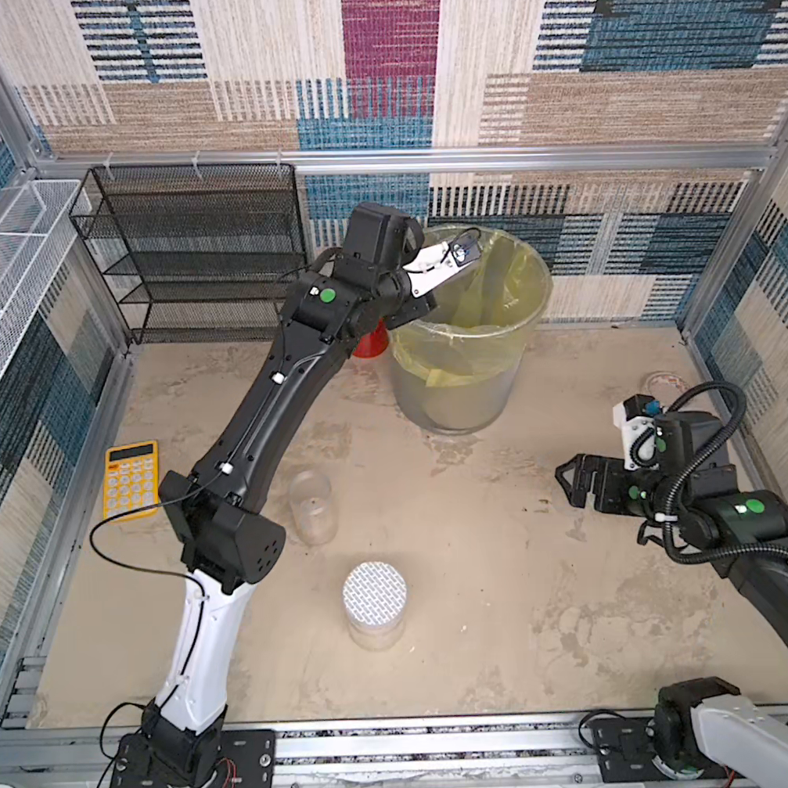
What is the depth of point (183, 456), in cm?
104.6
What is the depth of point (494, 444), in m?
1.058
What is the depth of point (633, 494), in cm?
68.8
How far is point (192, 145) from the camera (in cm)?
94.9
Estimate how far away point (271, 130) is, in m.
0.933
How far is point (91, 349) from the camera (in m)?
1.162
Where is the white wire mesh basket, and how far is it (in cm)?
(41, 221), 93.4 cm
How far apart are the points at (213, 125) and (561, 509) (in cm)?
82.2
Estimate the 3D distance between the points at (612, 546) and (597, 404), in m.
0.288
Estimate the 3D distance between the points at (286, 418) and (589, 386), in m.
0.765
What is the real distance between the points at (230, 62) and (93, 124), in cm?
24.6
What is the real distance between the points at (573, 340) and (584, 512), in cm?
39.6
